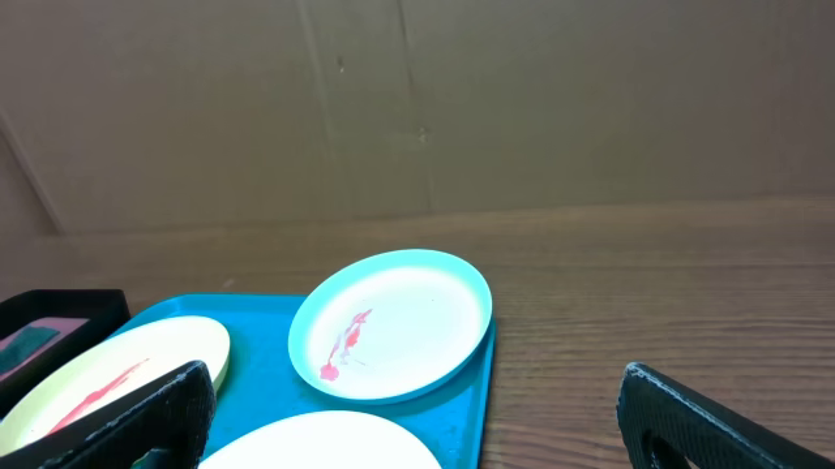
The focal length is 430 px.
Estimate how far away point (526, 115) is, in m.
0.56
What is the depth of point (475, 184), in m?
0.62
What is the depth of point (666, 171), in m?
0.55
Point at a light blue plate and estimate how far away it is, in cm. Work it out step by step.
Location: (406, 319)
Endpoints: (291, 325), (489, 325)
Size in the image = 489 − 291 = 198 px
Real size ≈ 18.3 cm
Distance = focal length × real size / size in the image = 430 × 18.3 / 198 = 39.7 cm
